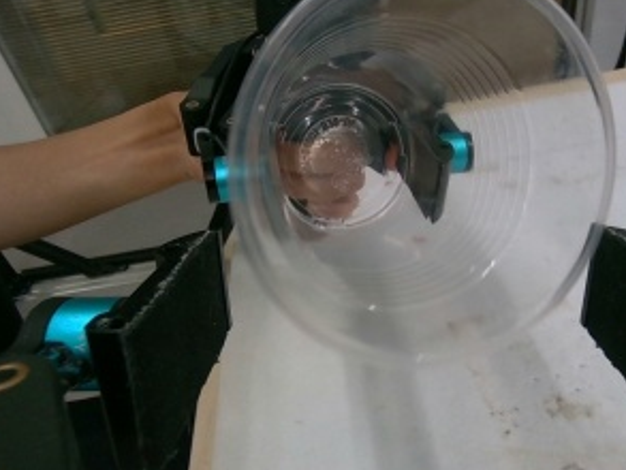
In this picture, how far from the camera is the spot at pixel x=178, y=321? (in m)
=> Close to 0.078 m.
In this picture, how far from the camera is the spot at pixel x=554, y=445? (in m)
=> Close to 0.200 m.
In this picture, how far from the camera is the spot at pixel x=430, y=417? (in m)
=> Close to 0.227 m.
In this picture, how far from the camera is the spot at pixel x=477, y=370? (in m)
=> Close to 0.242 m.
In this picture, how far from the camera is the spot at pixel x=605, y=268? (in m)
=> Close to 0.088 m.
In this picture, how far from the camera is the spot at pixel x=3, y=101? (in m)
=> Close to 1.810 m.
